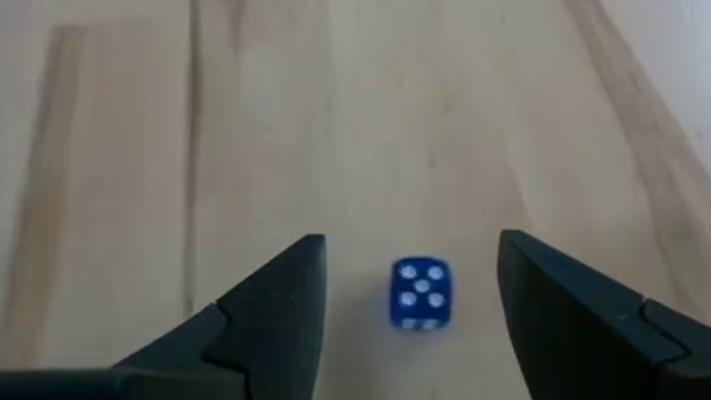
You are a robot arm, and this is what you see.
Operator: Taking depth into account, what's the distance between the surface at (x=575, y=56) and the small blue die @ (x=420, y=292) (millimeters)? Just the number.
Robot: 93
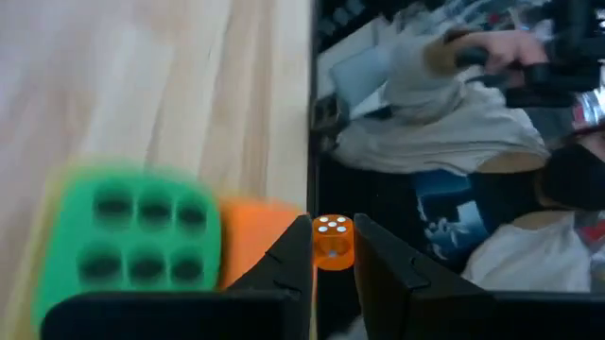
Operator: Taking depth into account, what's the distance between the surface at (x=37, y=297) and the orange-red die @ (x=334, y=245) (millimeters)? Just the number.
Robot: 133
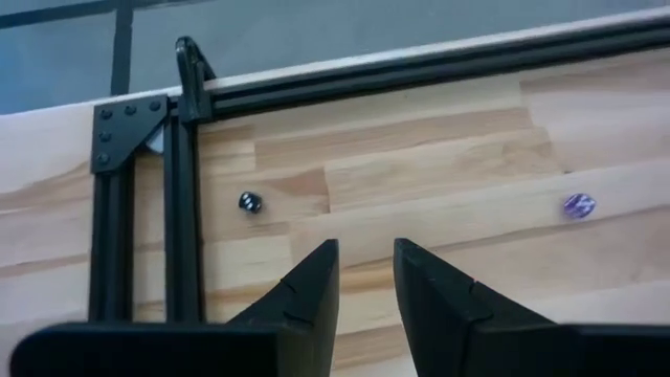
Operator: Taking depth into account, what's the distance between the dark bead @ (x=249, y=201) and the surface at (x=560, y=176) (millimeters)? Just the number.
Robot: 242
